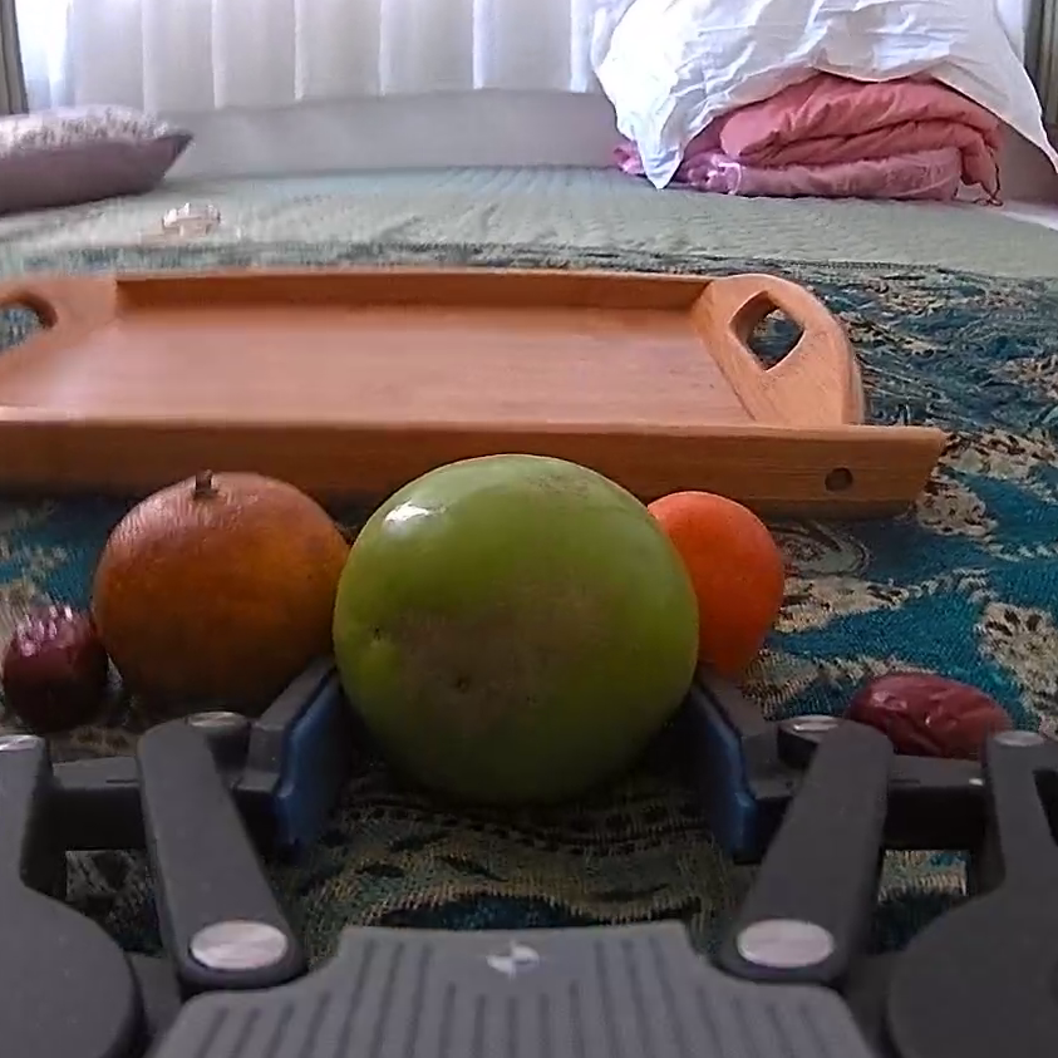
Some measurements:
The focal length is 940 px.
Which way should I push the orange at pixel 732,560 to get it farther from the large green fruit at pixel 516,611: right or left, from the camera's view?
right
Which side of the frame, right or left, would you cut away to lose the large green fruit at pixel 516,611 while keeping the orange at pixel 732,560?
left
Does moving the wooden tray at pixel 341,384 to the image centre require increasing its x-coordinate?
yes
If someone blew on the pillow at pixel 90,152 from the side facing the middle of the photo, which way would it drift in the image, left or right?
left
